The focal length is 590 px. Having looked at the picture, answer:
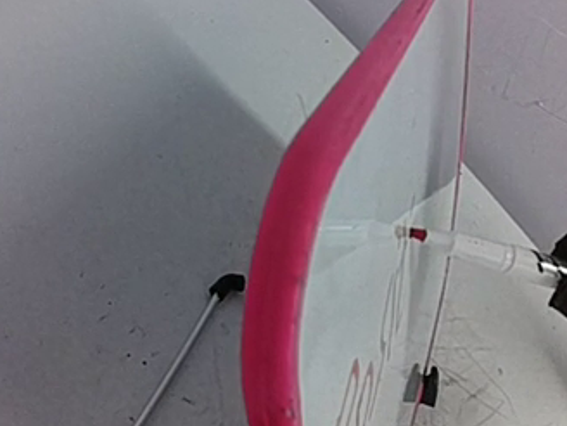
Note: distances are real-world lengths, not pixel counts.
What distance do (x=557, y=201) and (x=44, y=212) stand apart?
574mm

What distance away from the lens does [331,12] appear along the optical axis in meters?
0.770

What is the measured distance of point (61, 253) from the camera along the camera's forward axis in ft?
1.097

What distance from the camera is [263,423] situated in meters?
0.075

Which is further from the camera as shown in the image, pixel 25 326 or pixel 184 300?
pixel 184 300

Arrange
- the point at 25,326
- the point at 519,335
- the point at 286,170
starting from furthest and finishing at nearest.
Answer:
the point at 519,335
the point at 25,326
the point at 286,170

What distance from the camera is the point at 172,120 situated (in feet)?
1.502

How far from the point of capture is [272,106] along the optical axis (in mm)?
543

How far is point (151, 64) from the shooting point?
48.7cm

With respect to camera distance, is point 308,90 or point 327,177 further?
point 308,90

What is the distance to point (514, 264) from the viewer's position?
173 millimetres

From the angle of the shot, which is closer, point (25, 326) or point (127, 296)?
point (25, 326)

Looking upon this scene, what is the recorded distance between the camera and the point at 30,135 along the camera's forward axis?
372 mm

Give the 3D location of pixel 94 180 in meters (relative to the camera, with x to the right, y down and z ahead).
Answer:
(-0.126, -0.021, 0.379)

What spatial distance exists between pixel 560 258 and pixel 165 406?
0.225 metres

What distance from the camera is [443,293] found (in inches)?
19.89

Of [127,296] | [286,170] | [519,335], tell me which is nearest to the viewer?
[286,170]

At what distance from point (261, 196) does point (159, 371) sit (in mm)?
179

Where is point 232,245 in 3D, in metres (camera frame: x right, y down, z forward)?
(-0.036, 0.022, 0.412)

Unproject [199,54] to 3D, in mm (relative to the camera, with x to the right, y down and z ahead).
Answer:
(-79, -148, 534)

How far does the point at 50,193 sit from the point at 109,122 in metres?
0.089

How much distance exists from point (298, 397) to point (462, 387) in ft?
1.353
